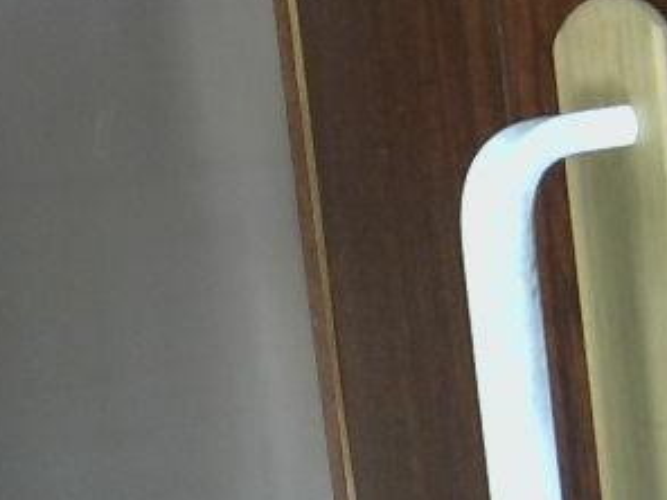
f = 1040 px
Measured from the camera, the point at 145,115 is 12.6in away.
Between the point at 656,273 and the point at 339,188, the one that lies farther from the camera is the point at 339,188.
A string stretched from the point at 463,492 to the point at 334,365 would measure 2.7in.
